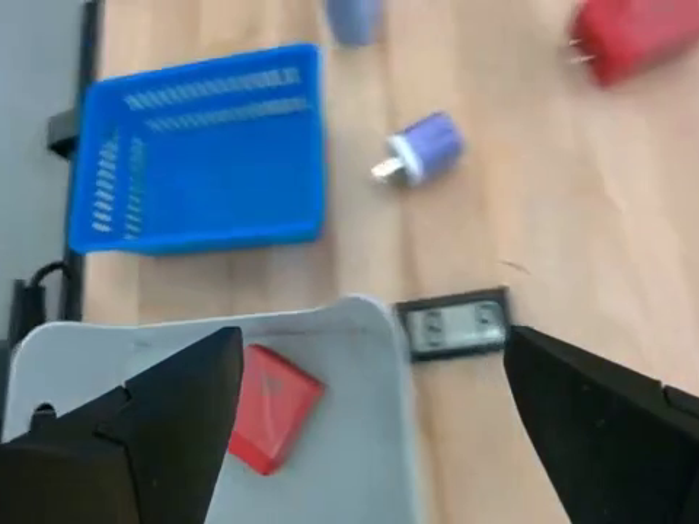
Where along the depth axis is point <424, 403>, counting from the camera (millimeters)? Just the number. 263
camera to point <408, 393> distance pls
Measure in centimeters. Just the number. 25.4
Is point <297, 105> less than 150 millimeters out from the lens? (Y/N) N.
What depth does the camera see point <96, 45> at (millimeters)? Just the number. 367
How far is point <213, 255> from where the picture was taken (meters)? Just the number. 0.304
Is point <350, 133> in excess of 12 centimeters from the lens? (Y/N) Y.
